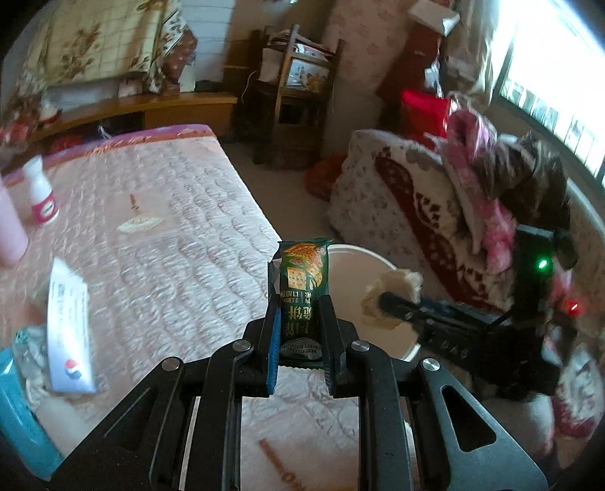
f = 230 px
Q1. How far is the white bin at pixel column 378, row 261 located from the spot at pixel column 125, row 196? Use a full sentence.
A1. From the white bin at pixel column 378, row 261 to the spot at pixel column 125, row 196 it is 49.7 cm.

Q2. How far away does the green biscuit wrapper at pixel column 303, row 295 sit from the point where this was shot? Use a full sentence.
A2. The green biscuit wrapper at pixel column 303, row 295 is at a depth of 10.9 cm.

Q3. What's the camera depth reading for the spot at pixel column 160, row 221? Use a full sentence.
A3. The z-distance from the camera to the spot at pixel column 160, row 221 is 28.2 cm.

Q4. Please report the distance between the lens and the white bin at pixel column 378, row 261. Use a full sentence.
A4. Looking through the camera, the white bin at pixel column 378, row 261 is about 47.2 cm away.

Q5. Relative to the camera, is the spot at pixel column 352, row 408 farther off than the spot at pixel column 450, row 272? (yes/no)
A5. no

